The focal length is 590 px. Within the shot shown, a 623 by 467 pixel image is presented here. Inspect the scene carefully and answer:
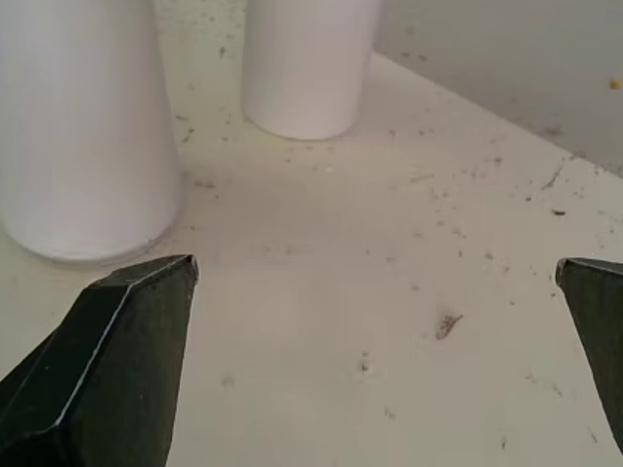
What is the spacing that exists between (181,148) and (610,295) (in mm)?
274

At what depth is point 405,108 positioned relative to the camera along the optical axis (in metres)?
0.404

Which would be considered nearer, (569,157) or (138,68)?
(138,68)

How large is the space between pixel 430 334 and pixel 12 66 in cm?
19.7

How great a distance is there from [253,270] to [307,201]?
0.059 metres

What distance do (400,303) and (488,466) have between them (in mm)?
81

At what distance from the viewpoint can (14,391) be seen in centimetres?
6.4

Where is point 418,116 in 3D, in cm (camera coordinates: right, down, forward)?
(7.4, -8.1, 40.1)

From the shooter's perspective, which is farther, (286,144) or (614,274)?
(286,144)

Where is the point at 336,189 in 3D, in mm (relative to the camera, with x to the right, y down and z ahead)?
(14, -25, 327)

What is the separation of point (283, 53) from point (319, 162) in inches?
2.55

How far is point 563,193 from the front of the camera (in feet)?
1.172

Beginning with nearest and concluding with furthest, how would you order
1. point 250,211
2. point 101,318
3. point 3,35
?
1. point 101,318
2. point 3,35
3. point 250,211

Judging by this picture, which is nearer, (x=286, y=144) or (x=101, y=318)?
(x=101, y=318)

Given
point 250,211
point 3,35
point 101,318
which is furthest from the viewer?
point 250,211

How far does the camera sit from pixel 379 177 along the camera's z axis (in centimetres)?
34.3

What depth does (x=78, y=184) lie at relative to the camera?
0.240 meters

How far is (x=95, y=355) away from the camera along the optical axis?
67mm

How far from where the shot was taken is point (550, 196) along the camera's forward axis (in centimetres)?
35.4

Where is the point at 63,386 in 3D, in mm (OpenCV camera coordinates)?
(-26, 16, 63)

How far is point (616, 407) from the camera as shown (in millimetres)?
85

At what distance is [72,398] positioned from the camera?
6.2 centimetres

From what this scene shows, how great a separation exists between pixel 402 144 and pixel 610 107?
0.674 ft
